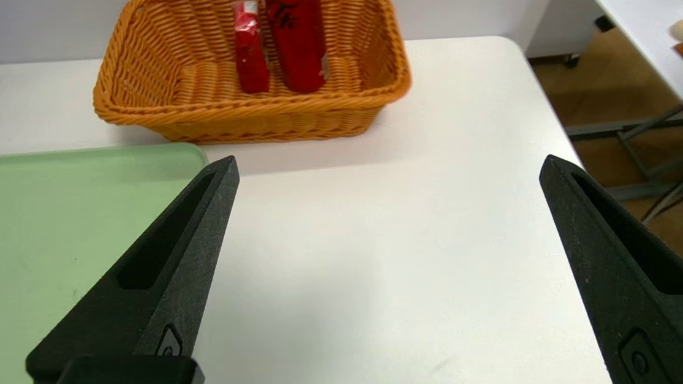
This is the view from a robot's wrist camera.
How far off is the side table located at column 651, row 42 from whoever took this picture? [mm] Its depth is about 994 millimeters.
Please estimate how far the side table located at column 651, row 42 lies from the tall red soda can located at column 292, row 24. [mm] Straight line: 1058 millimeters.
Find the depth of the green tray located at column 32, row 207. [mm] It's 406 millimeters away.
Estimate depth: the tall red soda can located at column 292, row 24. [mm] It's roughly 407 millimeters from the lens.
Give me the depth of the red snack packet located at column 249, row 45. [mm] The depth is 422 millimeters.
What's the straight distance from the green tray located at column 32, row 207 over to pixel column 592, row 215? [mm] About 483 millimeters, straight-line.
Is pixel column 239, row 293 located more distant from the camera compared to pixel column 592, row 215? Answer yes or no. Yes
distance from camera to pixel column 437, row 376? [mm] 314 millimeters from the camera.
